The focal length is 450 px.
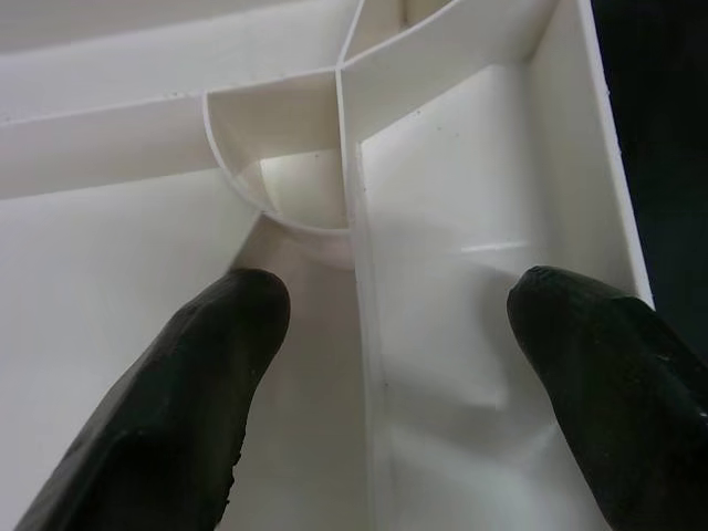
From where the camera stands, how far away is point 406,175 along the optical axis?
12.3 centimetres

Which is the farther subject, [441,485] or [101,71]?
[101,71]

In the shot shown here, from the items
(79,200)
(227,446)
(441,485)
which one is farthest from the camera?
(79,200)

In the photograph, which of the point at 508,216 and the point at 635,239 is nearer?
the point at 635,239

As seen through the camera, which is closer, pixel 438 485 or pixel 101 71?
pixel 438 485

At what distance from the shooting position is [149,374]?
0.201ft

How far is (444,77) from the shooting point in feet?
0.396

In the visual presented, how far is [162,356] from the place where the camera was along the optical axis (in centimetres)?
6.4

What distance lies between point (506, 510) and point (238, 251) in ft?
0.289

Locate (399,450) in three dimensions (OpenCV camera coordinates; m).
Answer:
(0.009, 0.043, 0.103)

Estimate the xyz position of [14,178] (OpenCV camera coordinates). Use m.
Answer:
(-0.099, -0.024, 0.129)

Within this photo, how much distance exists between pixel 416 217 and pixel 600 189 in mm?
44

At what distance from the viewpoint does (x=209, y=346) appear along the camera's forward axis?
68 mm

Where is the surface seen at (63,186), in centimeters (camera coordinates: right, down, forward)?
(-8.8, -2.2, 13.3)

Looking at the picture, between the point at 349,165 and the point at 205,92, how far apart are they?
0.038 m

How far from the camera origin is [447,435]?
0.103 m

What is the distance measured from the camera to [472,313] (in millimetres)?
111

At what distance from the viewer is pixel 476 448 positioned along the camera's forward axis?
102mm

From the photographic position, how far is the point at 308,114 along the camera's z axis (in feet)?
0.373

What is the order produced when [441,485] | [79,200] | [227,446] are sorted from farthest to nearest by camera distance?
1. [79,200]
2. [441,485]
3. [227,446]

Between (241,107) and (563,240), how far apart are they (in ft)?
0.284

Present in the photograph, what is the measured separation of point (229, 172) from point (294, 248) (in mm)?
25

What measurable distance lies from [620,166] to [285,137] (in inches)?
3.15
